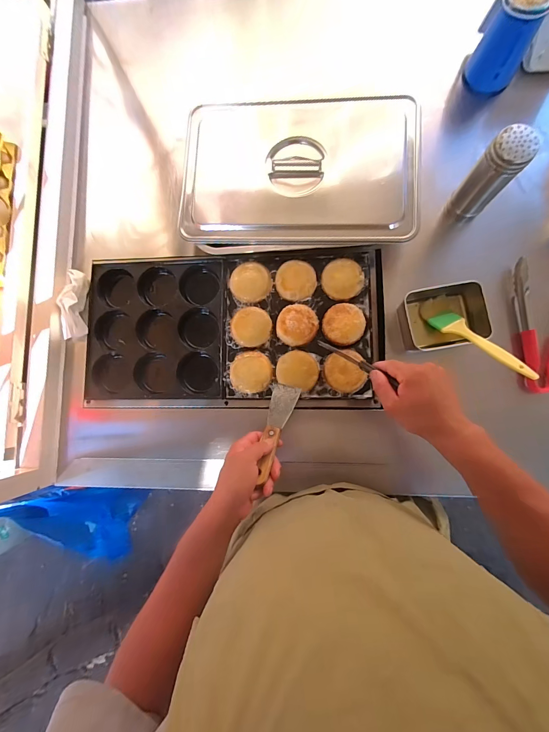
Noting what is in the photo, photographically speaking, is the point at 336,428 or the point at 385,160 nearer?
the point at 385,160

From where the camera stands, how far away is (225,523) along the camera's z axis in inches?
15.75

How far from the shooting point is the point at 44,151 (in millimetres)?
645

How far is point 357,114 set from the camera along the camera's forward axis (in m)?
0.583

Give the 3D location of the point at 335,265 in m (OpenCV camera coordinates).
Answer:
(0.112, -0.185, 0.575)

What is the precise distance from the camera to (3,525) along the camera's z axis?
30.18 inches

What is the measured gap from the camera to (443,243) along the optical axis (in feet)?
2.208

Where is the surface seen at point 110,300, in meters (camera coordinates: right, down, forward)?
(-0.347, -0.138, 0.658)

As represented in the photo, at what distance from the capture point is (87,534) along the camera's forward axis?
37.33 inches

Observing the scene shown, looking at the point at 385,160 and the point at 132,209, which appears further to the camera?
the point at 132,209

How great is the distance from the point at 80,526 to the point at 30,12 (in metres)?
1.260

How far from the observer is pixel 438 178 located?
2.522 feet

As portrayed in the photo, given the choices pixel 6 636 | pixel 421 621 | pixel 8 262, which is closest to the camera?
pixel 421 621

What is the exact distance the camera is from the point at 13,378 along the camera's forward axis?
1.923 feet

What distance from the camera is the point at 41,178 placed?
0.638 m

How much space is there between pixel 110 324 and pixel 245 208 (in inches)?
14.27

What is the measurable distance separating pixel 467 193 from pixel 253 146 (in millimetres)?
403

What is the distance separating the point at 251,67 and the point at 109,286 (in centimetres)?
64.6

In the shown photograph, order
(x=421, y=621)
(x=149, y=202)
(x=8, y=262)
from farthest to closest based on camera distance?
(x=149, y=202), (x=8, y=262), (x=421, y=621)

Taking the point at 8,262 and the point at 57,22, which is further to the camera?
the point at 57,22

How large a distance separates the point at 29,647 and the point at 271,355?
5.926 ft

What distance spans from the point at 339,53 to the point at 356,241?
0.508 m

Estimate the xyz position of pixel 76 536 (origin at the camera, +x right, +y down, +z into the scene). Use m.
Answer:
(-0.591, 0.509, 0.927)
